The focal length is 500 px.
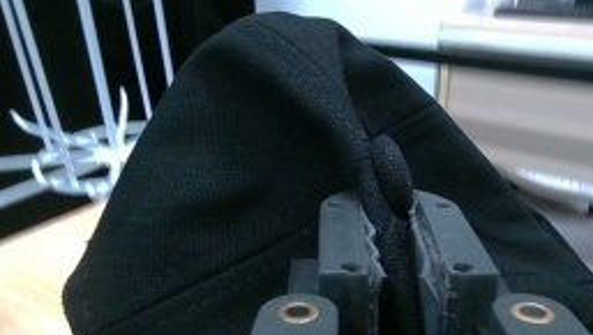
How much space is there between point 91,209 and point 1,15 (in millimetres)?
265

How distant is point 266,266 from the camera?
13.7 centimetres

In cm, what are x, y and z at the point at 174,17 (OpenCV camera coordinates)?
(-17.6, -21.8, 76.7)

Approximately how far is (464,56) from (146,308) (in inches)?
44.23

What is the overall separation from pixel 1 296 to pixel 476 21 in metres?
1.297

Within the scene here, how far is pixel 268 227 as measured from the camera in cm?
14.0

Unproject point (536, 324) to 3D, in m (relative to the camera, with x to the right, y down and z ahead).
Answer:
(0.032, 0.021, 0.063)

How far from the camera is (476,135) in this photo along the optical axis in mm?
1473

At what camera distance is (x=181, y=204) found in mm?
137

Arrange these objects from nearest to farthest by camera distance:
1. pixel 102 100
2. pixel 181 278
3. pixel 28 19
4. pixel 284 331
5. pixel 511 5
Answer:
pixel 284 331, pixel 181 278, pixel 28 19, pixel 102 100, pixel 511 5

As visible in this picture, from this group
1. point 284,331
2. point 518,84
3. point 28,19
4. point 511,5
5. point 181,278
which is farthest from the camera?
point 511,5

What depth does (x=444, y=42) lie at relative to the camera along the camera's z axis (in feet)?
4.715

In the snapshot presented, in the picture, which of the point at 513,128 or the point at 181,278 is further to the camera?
the point at 513,128

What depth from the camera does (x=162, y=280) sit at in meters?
0.134

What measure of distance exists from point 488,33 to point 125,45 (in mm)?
985

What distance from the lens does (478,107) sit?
4.737 ft

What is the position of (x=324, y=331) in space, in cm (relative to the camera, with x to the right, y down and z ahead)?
(0.4, 2.2, 6.5)

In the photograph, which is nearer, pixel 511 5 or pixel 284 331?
pixel 284 331

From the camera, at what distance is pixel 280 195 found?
0.464 ft

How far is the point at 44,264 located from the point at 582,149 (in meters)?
1.303

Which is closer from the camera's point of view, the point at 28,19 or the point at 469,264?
the point at 469,264

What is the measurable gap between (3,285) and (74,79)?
0.280 metres

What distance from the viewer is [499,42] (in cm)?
132.7
